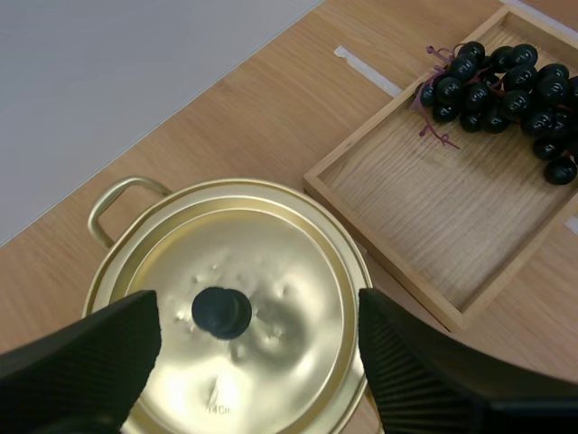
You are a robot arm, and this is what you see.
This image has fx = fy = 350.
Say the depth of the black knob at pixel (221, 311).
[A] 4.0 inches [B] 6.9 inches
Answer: B
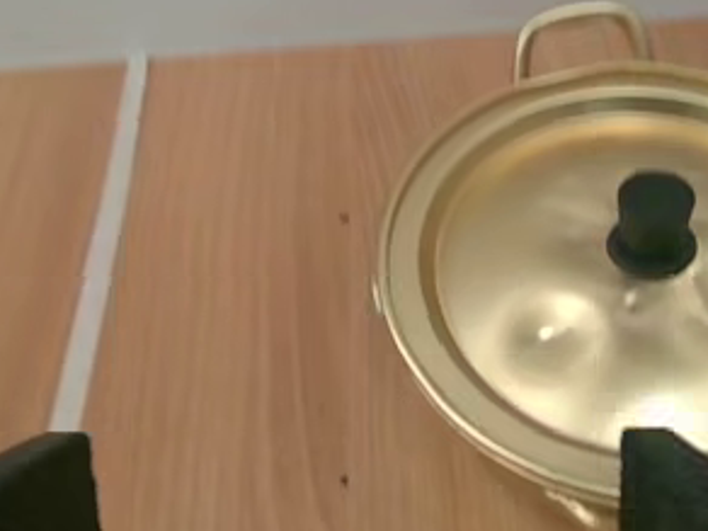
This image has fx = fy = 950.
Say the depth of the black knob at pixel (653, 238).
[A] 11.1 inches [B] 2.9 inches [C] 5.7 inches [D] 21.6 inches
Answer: A
